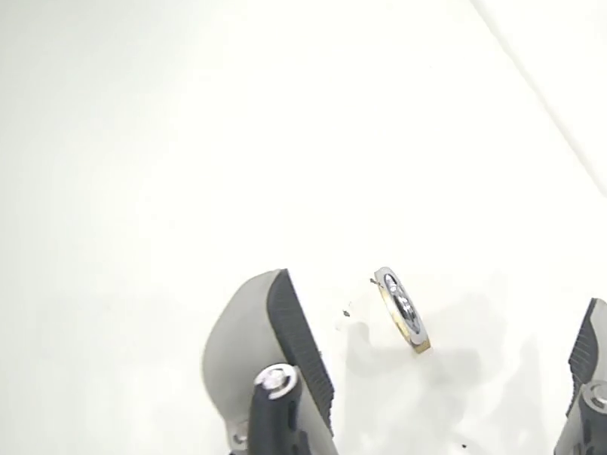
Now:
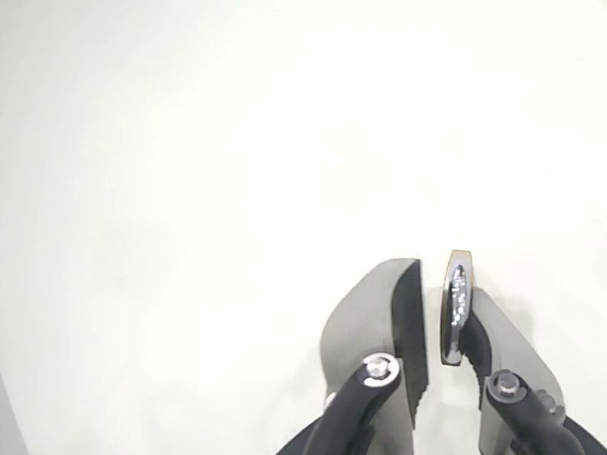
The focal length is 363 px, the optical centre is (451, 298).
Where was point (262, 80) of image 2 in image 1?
[243, 125]
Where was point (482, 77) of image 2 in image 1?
[425, 123]
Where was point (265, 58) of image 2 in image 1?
[246, 108]
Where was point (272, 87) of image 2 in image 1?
[252, 131]
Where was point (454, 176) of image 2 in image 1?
[408, 198]
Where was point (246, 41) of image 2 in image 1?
[228, 94]
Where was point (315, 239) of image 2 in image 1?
[293, 252]
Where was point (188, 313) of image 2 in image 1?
[176, 323]
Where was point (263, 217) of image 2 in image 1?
[246, 236]
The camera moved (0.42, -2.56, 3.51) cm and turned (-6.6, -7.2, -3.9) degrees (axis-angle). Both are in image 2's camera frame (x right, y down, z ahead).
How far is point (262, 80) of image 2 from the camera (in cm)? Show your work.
In image 1: (243, 125)
Lens distortion: too large to triangulate
Depth ≈ 16.9 cm
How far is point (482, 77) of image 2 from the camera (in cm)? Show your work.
In image 1: (425, 123)
Lens distortion: small
With the camera's turn undone = (425, 123) rotated by (6.6, 7.2, 3.9) degrees = (485, 68)
Disparity in y = 68 - 77 = -9 px, too small to triangulate
Depth ≈ 16.7 cm
